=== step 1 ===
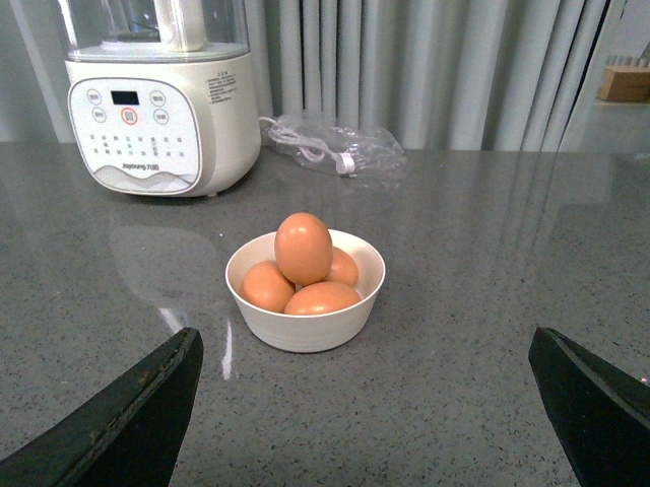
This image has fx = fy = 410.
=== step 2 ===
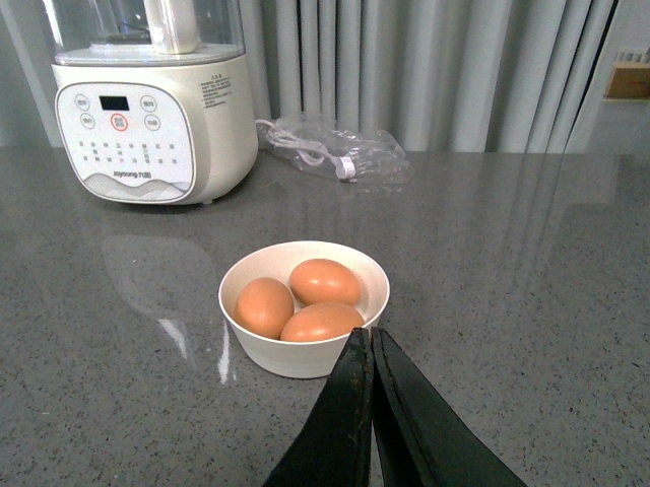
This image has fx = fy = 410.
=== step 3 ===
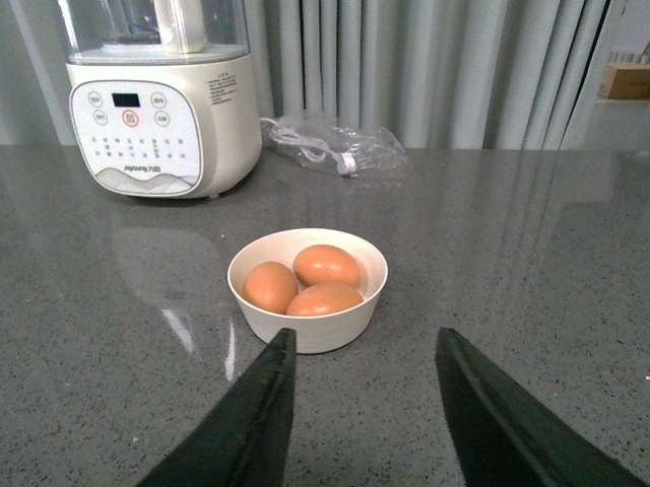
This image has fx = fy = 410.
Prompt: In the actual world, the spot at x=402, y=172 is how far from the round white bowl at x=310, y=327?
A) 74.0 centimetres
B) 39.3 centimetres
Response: B) 39.3 centimetres

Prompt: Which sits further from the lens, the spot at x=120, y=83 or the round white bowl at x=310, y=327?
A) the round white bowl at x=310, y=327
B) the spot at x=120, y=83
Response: B) the spot at x=120, y=83

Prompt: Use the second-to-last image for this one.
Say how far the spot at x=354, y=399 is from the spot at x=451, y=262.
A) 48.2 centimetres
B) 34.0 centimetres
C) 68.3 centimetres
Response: B) 34.0 centimetres

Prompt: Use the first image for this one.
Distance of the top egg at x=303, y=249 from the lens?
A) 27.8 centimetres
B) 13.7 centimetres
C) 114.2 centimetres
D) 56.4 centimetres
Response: A) 27.8 centimetres

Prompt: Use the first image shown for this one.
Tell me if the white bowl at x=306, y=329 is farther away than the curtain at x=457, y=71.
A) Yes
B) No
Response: B) No

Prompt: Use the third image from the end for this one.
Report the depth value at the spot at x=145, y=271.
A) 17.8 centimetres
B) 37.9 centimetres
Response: B) 37.9 centimetres

